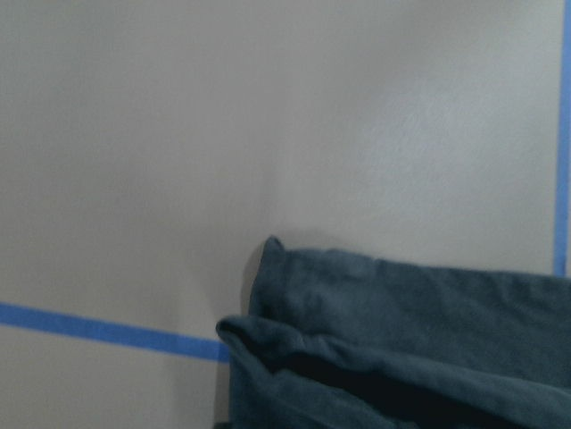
**Pixel x=247, y=163 from pixel x=532, y=105, distance? In mm, please. Leave out the unit.**
193

**Could you tell me how far apart pixel x=418, y=269 and pixel x=374, y=322 really are? In mm, please. Leave out the unit.**
40

**Depth estimate for pixel x=532, y=105, please. In mm, please. Leave out the unit.**
272

**What's the range from the camera to pixel x=418, y=269? In mm, please. Leave out the unit.**
236

**please estimate depth for pixel x=374, y=322
In mm, please. Leave out the unit.**
224

**What depth would a depth sensor at the camera report for pixel x=177, y=131? In mm, please. Leave out the unit.**
230

